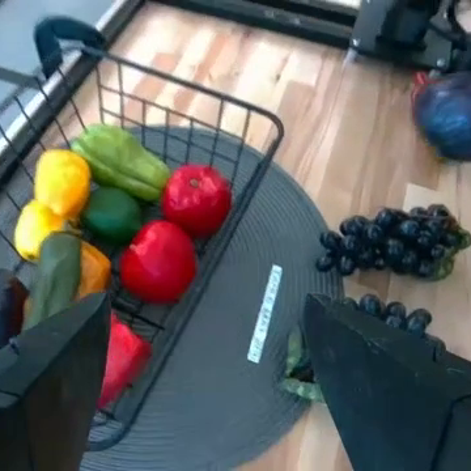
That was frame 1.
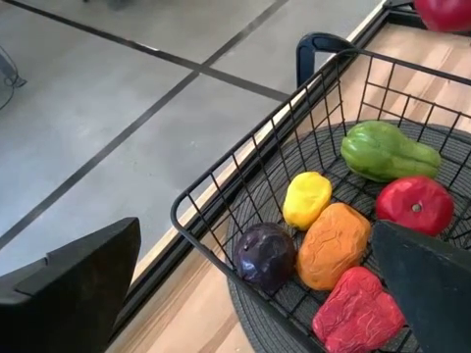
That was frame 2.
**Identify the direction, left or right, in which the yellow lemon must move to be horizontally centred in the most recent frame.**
left

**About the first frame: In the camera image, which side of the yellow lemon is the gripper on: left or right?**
right

